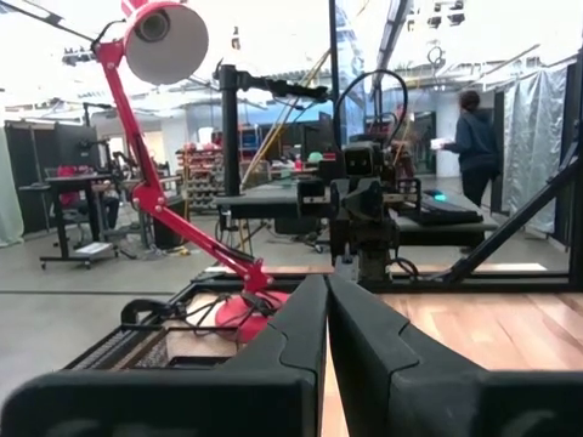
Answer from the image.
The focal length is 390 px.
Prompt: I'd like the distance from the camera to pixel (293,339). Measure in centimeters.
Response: 6.8 cm

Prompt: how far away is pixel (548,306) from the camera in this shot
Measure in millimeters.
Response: 635 mm

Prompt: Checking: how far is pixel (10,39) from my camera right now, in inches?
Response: 156.1 in

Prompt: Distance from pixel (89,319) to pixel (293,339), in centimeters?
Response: 259.5 cm

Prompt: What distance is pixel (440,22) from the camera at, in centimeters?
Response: 403.4 cm

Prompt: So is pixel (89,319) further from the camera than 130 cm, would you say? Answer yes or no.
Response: yes

